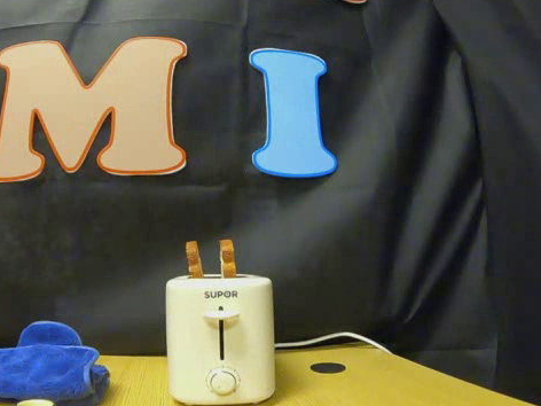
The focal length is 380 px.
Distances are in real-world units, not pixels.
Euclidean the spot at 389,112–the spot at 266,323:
573 mm
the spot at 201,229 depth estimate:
647 mm
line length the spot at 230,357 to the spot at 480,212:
614 mm
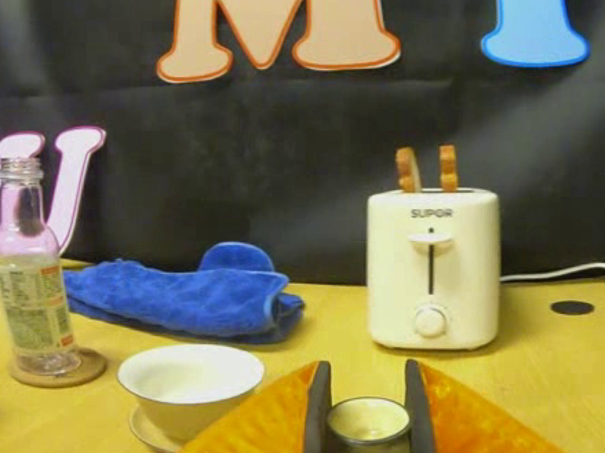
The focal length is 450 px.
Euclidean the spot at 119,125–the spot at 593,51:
778 mm
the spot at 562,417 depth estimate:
239 mm
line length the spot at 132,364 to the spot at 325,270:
474 mm
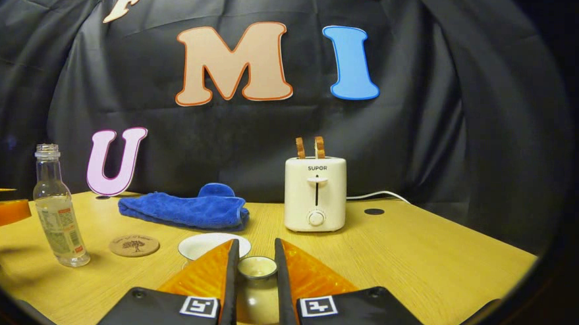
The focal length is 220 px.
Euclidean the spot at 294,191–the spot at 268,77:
422 mm
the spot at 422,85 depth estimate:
580 mm
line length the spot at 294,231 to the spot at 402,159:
442 mm
